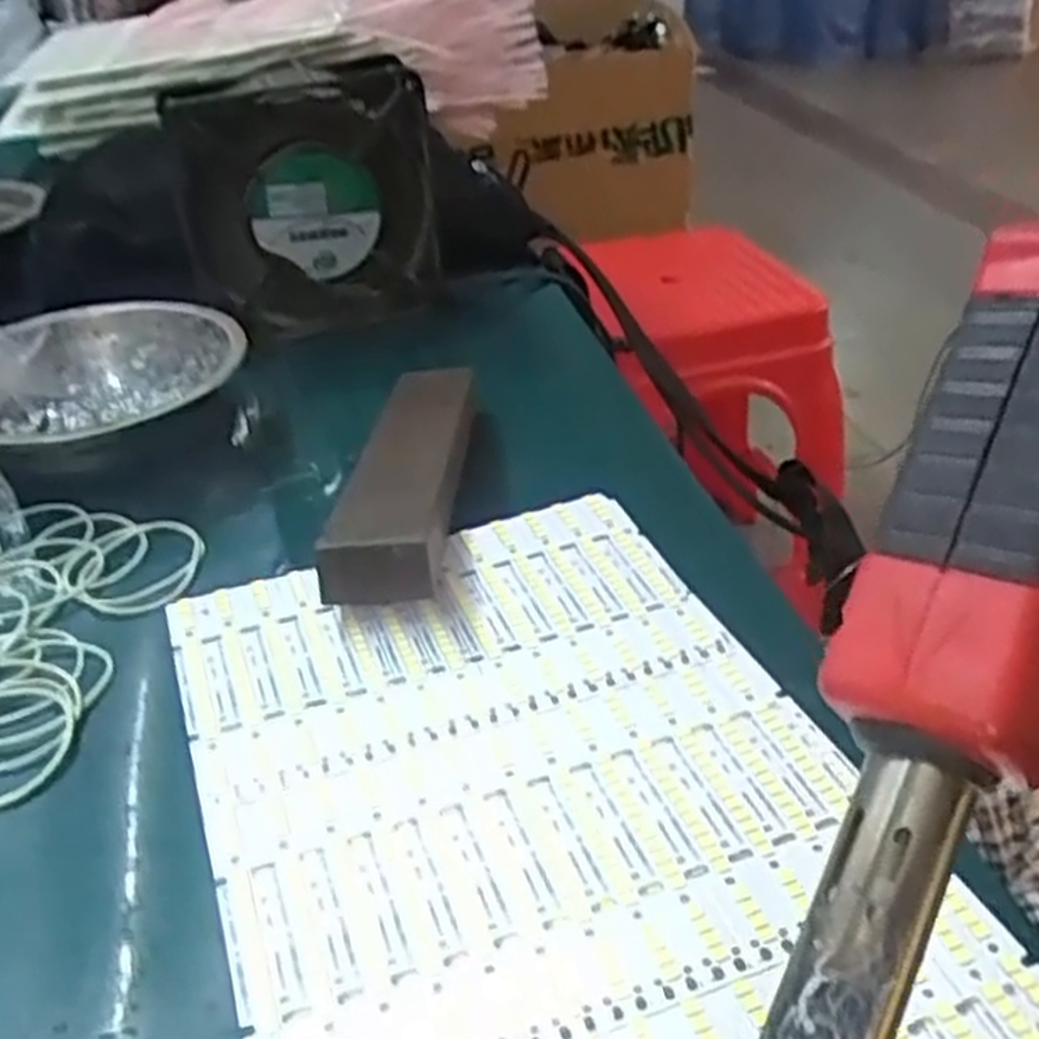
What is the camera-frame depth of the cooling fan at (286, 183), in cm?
53.0
